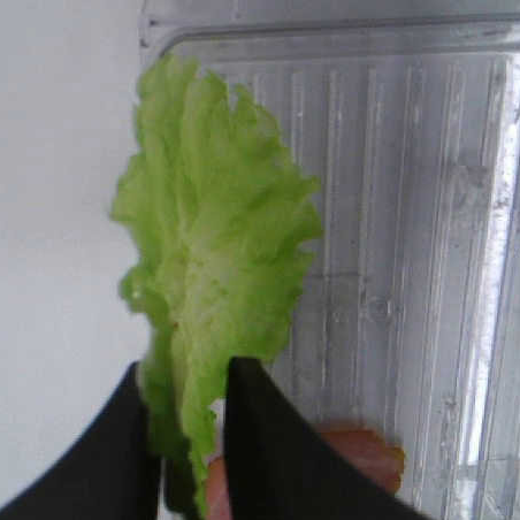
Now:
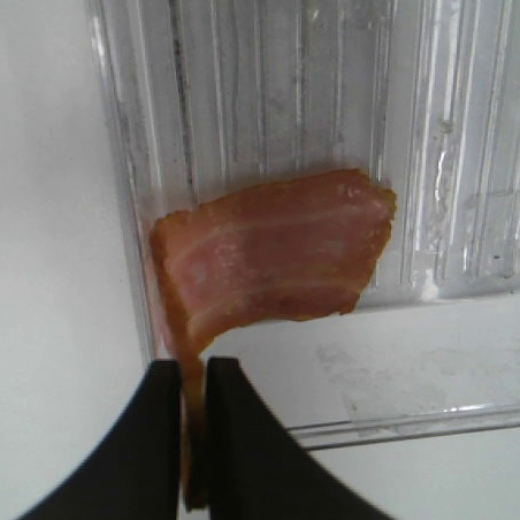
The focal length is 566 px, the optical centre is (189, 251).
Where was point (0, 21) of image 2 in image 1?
[95, 304]
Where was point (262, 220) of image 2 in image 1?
hidden
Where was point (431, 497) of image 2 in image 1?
out of view
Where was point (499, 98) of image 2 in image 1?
[496, 384]
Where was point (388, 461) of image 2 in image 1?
out of view
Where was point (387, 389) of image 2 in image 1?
out of view
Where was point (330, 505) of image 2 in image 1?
on the gripper
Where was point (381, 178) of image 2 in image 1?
[393, 438]
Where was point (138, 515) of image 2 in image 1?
on the gripper
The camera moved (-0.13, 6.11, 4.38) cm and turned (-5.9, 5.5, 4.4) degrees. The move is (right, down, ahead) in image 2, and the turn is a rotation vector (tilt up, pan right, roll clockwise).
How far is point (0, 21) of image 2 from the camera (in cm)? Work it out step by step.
Match in image 1: (95, 304)
Lens distortion: small
Without the rotation = (95, 304) rotated by (5.9, -5.5, -4.4) degrees = (41, 255)
Shift in y = 255 - 21 = 234 px
Pixels from centre = 255 - 251 = 4 px
Depth = (focal length * move down - pixels from centre * move ahead) / shift = (566 * 6.11 - 4 * 4.38) / 234 = (3458.26 - 17.52) / 234 = 3440.74 / 234 = 14.7 cm
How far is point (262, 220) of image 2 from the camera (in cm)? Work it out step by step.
Match in image 1: hidden, so can't triangulate
Depth by eye: about 16.8 cm
